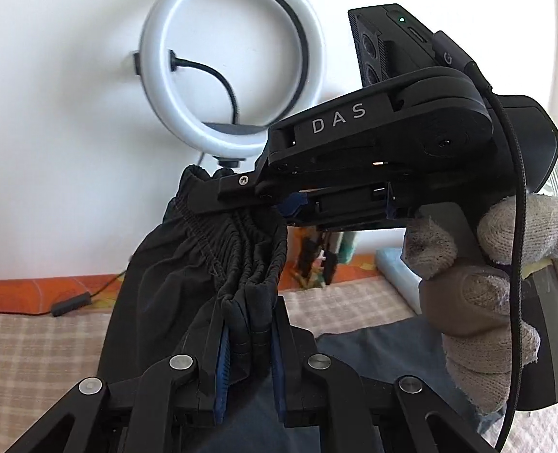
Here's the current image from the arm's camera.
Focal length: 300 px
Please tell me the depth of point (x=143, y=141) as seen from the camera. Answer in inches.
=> 13.8 in
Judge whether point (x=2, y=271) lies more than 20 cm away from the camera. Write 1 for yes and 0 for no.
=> 1
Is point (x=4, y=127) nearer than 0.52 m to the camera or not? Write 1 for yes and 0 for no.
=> 1
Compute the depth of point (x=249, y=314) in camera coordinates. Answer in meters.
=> 0.100 m
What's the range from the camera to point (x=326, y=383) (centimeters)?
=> 6.8 cm
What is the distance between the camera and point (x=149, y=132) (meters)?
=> 0.347 m
